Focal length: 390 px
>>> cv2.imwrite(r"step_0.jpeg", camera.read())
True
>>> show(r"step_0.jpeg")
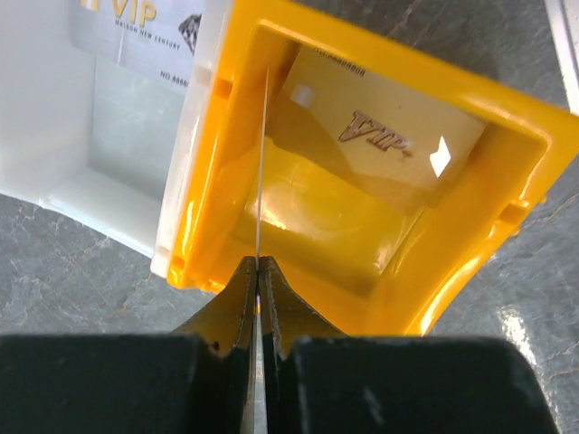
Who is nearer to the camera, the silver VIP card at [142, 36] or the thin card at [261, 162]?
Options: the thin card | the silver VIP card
the silver VIP card
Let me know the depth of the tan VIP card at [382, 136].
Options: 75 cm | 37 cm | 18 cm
18 cm
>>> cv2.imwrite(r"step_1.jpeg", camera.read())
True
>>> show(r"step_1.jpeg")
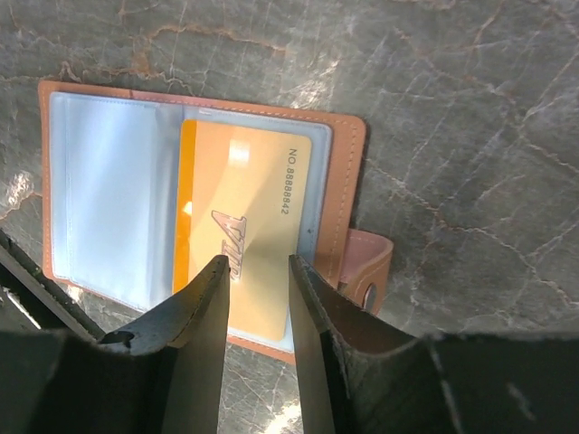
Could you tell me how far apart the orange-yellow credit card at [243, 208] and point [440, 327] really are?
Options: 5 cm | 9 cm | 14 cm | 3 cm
9 cm
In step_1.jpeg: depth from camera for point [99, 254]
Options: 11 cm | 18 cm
18 cm
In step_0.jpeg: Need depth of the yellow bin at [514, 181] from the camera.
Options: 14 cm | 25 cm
14 cm
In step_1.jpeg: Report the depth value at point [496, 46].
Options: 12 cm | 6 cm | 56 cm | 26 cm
12 cm
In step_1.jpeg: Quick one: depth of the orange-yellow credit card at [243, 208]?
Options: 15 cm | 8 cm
15 cm
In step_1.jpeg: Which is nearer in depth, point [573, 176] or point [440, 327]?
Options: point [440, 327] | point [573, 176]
point [573, 176]
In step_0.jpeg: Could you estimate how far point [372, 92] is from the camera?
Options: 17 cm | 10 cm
17 cm
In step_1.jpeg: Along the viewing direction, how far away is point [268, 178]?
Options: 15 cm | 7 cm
15 cm
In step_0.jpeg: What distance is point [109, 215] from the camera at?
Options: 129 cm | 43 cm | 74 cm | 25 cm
25 cm
